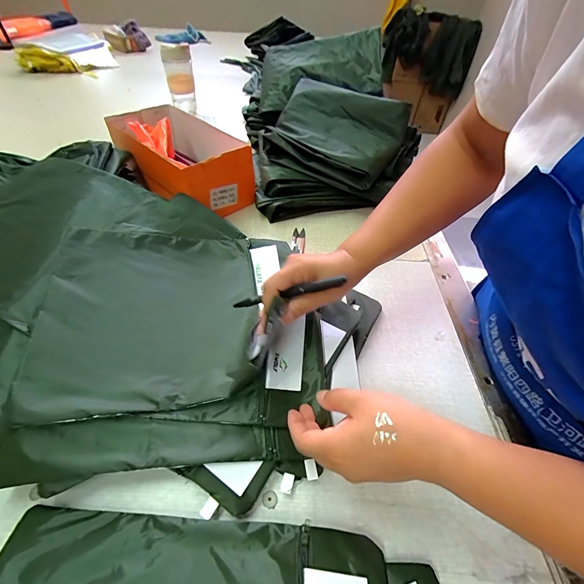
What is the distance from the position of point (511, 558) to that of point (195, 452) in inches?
11.62

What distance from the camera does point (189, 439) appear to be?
29.7 centimetres

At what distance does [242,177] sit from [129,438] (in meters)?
0.464

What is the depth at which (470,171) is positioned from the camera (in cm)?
33.5

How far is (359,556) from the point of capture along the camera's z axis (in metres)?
0.247

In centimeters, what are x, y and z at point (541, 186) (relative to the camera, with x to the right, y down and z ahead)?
(14.6, -6.2, 17.9)

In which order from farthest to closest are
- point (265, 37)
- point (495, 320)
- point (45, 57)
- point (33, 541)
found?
point (265, 37) > point (45, 57) > point (495, 320) > point (33, 541)

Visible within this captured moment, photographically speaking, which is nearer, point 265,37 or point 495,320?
point 495,320

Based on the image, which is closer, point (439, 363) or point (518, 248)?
point (518, 248)

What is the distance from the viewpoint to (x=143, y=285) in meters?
0.408

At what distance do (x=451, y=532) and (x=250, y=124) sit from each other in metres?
0.827

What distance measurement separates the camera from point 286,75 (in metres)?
0.732

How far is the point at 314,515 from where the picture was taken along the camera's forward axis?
0.280m

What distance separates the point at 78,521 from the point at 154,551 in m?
0.074

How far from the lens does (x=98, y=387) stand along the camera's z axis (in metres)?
0.312

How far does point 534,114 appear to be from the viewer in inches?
7.70

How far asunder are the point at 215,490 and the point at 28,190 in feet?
1.660

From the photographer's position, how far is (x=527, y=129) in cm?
20.2

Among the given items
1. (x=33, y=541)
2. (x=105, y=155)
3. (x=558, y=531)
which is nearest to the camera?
(x=558, y=531)

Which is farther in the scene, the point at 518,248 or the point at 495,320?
the point at 495,320

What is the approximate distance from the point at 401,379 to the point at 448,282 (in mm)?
210

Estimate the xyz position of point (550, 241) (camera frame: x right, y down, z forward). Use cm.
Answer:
(14.9, -2.9, 17.6)

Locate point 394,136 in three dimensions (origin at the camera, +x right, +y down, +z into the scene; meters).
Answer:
(0.199, -0.302, 0.591)
